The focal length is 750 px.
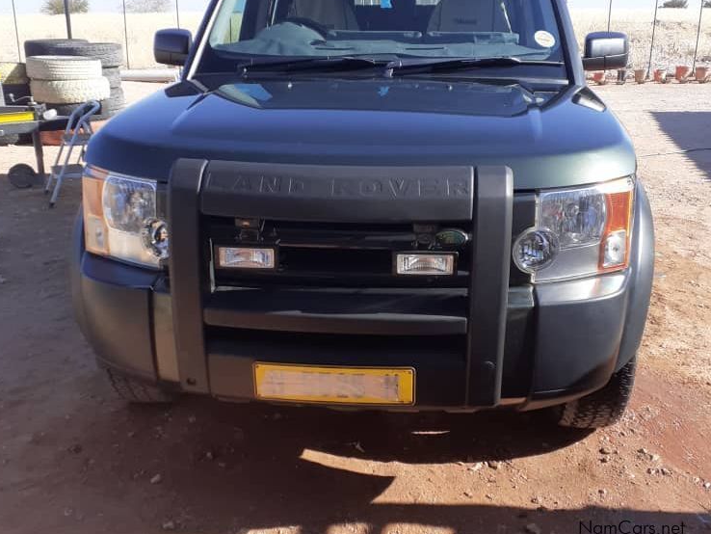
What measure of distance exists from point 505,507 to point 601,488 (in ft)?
1.32

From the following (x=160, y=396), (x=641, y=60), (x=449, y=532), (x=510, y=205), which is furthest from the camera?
(x=641, y=60)

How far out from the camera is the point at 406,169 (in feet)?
7.07

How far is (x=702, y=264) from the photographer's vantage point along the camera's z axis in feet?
17.9

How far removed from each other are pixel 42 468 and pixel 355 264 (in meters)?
1.67

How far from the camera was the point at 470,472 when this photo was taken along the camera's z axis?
9.85 ft

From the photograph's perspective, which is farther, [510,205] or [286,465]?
[286,465]

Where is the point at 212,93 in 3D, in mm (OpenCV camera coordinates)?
(-564, -682, 2977)

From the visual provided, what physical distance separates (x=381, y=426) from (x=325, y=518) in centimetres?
67

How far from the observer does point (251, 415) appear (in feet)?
11.2

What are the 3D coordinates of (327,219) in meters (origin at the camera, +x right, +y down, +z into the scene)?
(-0.08, -0.13, 2.13)

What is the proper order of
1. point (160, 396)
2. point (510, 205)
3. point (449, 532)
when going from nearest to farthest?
1. point (510, 205)
2. point (449, 532)
3. point (160, 396)

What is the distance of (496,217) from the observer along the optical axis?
2118mm

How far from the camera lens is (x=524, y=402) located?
2.37 m

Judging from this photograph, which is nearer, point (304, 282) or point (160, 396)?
point (304, 282)

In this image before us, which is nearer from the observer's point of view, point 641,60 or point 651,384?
point 651,384

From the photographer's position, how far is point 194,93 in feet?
9.94

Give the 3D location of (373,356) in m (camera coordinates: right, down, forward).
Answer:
(0.05, 0.26, 2.24)

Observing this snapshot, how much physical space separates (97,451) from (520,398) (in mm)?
1821

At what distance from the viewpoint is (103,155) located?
8.16 feet

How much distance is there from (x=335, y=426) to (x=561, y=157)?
1.65 m

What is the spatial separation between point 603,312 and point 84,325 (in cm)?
170

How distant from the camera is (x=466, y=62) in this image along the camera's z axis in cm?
321
